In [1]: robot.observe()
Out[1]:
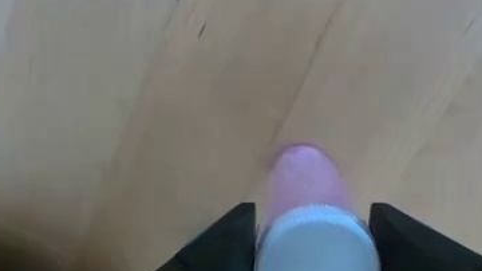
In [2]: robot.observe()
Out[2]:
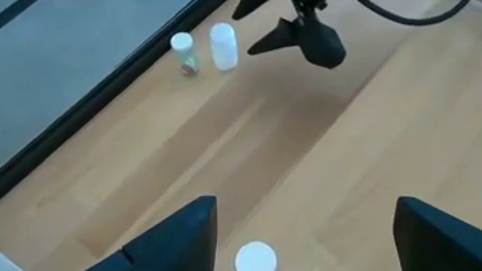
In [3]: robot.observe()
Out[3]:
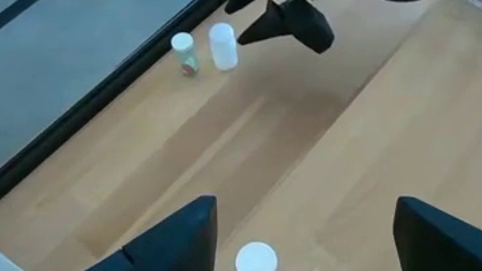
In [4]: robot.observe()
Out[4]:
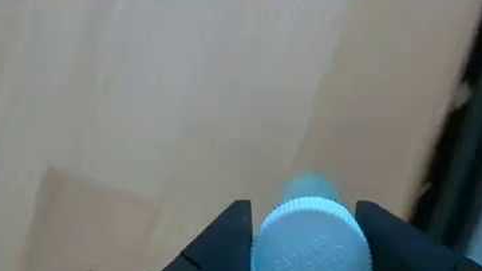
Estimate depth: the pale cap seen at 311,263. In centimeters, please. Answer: 8.5
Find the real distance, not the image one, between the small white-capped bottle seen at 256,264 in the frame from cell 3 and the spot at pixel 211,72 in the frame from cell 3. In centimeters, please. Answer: 37.0
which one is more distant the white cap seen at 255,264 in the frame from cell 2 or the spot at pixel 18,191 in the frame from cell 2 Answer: spot at pixel 18,191 in the frame from cell 2
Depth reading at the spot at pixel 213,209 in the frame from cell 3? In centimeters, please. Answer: 10.2
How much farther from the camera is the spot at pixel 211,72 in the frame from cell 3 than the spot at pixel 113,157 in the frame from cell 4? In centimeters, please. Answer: 42.3
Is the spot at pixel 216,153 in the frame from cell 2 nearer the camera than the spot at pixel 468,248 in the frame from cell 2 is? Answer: No.
